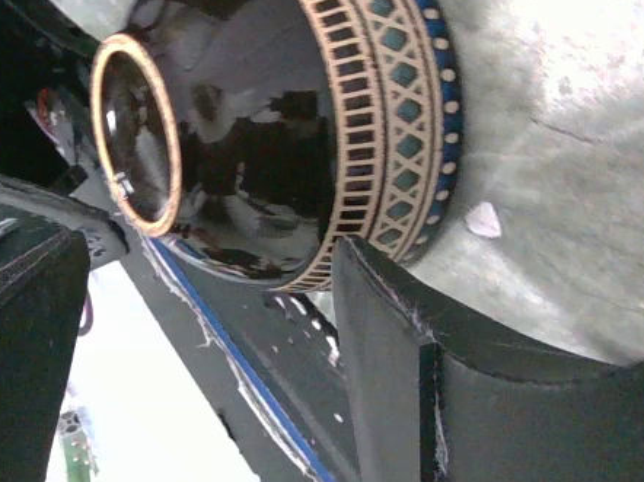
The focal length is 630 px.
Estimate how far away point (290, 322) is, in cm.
24.3
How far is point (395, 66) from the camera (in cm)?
13.5
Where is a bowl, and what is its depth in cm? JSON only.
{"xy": [290, 153], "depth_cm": 13.5}
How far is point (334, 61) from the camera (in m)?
0.131
